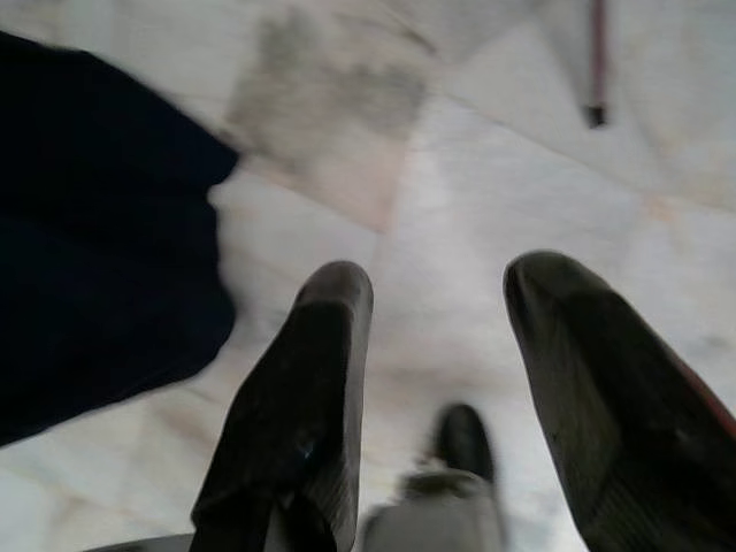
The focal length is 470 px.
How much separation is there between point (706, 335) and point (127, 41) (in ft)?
3.404

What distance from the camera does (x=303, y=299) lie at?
82 millimetres

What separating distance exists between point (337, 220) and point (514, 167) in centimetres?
25.9

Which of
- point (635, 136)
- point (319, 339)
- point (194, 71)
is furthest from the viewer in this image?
point (194, 71)

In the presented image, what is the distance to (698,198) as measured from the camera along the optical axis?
0.594 meters

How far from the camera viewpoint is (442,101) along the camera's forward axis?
0.665m

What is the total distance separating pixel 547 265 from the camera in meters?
0.092

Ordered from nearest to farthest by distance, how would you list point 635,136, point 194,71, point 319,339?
point 319,339 < point 635,136 < point 194,71

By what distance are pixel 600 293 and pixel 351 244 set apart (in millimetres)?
599

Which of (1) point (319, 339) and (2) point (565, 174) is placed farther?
(2) point (565, 174)

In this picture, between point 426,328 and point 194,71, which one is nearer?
point 426,328

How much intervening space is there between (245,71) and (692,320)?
30.22 inches

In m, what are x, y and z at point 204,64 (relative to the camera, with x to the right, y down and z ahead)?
(-0.293, -0.368, 0.815)

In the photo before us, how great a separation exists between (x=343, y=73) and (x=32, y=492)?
881 millimetres

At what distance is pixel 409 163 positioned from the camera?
66.3 centimetres

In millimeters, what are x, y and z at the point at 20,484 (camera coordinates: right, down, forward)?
(-611, 369, 808)

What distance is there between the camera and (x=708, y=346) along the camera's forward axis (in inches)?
22.73

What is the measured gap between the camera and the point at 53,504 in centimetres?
79.1

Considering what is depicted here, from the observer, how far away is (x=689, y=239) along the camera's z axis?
59.1 centimetres

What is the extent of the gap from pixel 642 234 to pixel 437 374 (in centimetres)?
32.3

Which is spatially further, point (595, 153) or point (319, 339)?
point (595, 153)

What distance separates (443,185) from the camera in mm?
650

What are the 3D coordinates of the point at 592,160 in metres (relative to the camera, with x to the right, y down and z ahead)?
(0.299, -0.151, 0.619)
